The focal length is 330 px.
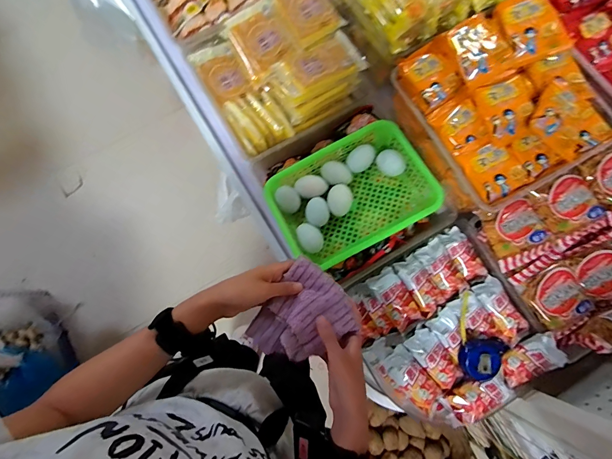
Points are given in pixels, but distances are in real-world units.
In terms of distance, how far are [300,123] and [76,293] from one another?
1302mm

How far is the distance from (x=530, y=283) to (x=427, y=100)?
37.7 centimetres

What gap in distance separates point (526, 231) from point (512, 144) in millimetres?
158

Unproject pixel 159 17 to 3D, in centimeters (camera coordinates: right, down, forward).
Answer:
(-34.3, -49.7, 76.4)

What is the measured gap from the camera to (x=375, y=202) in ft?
2.062

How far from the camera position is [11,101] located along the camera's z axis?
5.121ft

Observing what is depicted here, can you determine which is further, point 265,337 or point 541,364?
point 541,364

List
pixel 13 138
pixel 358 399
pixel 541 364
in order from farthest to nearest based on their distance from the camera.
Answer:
1. pixel 13 138
2. pixel 541 364
3. pixel 358 399

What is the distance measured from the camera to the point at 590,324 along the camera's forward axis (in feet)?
1.834

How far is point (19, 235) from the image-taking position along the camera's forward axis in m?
1.489

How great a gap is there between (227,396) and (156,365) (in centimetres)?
11.1

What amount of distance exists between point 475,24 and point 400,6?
138mm

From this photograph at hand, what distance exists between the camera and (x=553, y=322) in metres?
0.572

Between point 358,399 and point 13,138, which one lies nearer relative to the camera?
point 358,399

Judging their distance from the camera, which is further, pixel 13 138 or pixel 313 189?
pixel 13 138

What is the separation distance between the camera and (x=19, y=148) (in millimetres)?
1538

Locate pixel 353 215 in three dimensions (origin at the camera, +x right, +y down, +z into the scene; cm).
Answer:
(9.1, -2.6, 63.1)

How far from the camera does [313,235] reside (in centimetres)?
60.3

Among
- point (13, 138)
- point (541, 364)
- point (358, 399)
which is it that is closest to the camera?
point (358, 399)

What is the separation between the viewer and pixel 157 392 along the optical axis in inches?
17.79

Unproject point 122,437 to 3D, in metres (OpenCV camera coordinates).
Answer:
(-0.141, 0.160, 0.250)

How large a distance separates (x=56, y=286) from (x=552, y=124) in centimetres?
174.3

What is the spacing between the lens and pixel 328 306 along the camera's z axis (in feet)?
1.363
